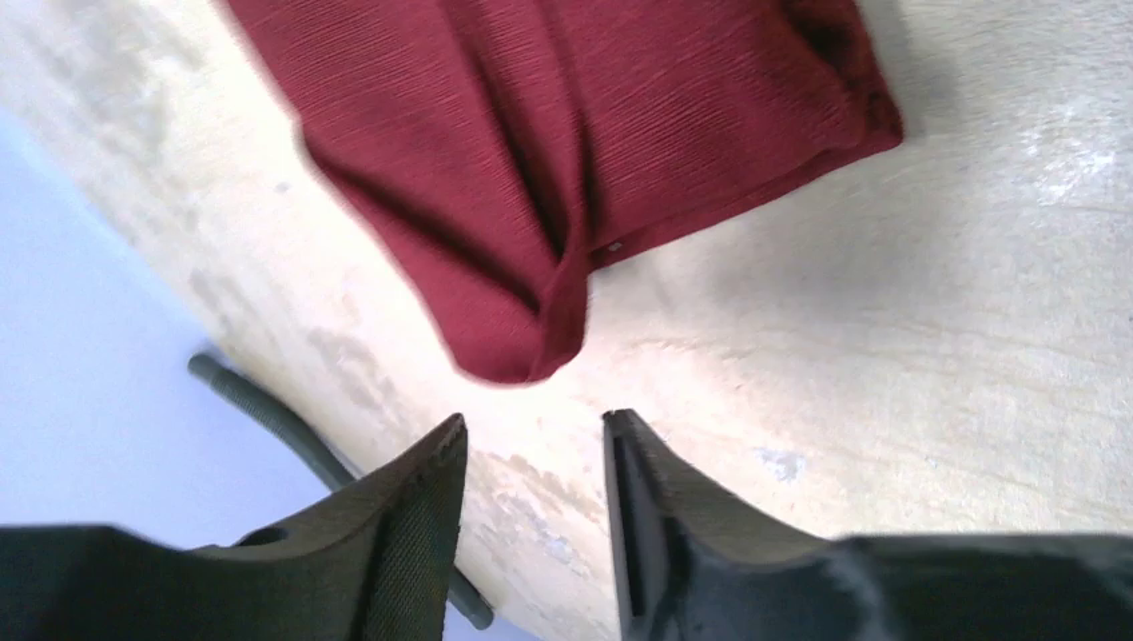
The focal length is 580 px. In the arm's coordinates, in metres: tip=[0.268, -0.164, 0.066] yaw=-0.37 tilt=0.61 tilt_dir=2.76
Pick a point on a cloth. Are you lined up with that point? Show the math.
Cloth: at (540, 134)
Where the gripper would land if lowered straight down: (642, 311)
Error right in the picture ≈ -0.026 m
Error up in the picture ≈ 0.056 m
Picture right, in the arm's axes = (cos(yaw), sin(yaw)) = (cos(-0.37), sin(-0.37)) = (0.932, -0.362)
Picture up, in the arm's axes = (-sin(yaw), cos(yaw)) = (0.362, 0.932)
Move = error right · picture right + error up · picture up = -0.026 · (0.932, -0.362) + 0.056 · (0.362, 0.932) = (-0.004, 0.062) m
New position = tip + move = (0.268, -0.164) + (-0.004, 0.062) = (0.264, -0.102) m
Length of the move = √((-0.004)² + 0.062²) = 0.062 m
Lined up (within 0.02 m)? 0.062 ≥ 0.02, so no
